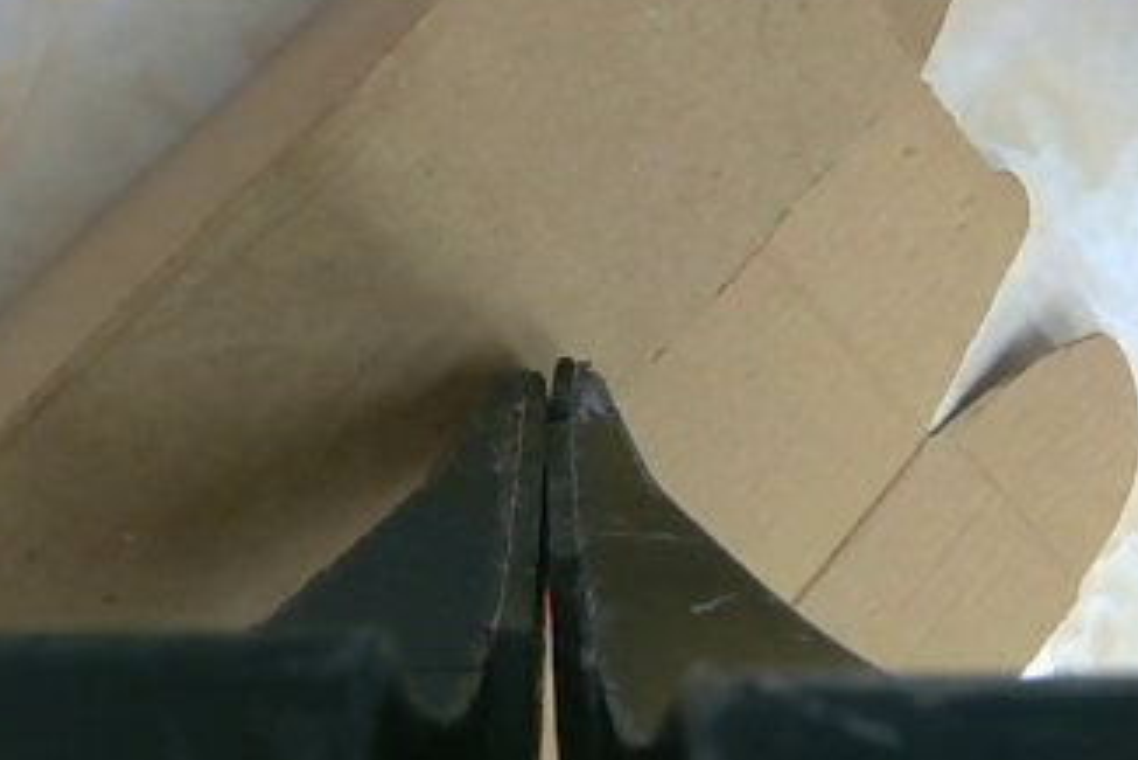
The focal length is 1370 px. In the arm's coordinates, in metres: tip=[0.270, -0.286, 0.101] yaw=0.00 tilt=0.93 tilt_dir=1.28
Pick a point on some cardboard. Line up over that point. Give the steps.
Cardboard: at (618, 120)
Spot straight below the gripper: (368, 346)
Offset right in the picture: about 0.008 m
Offset up in the picture: about 0.031 m
Picture right, in the arm's axes = (cos(yaw), sin(yaw)) = (cos(0.00), sin(0.00)) = (1.000, 0.000)
Picture up, in the arm's axes = (-sin(yaw), cos(yaw)) = (0.000, 1.000)
Move = offset right * picture right + offset up * picture up = 0.008 * (1.000, 0.000) + 0.031 * (0.000, 1.000) = (0.008, 0.031) m
New position = tip + move = (0.270, -0.286) + (0.008, 0.031) = (0.278, -0.255) m
Distance to move = sqrt(0.008^2 + 0.031^2) = 0.032 m
Lined up to begin with (within 0.02 m)? 0.032 >= 0.02, so no
